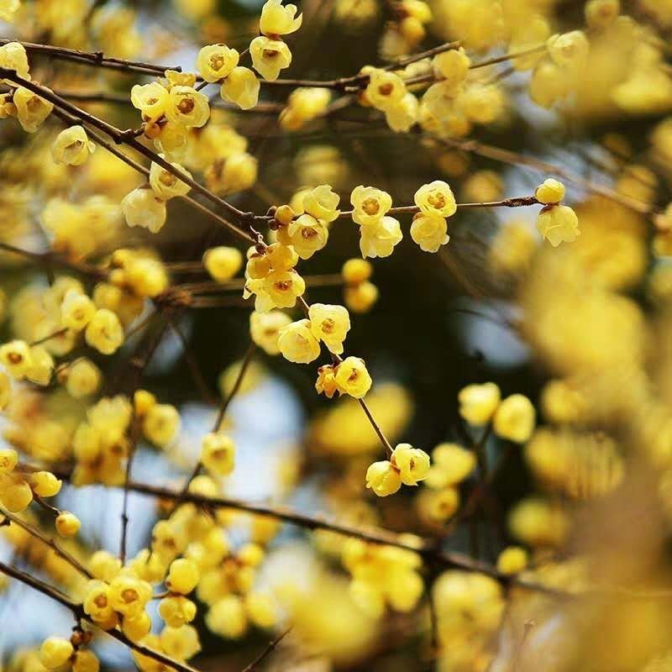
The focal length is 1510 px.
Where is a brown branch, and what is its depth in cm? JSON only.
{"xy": [342, 529], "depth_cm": 72.8}
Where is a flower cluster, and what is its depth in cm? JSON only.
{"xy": [382, 577], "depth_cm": 78.8}
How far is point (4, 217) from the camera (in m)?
0.856
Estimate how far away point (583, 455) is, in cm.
78.9
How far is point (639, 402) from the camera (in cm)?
91.0
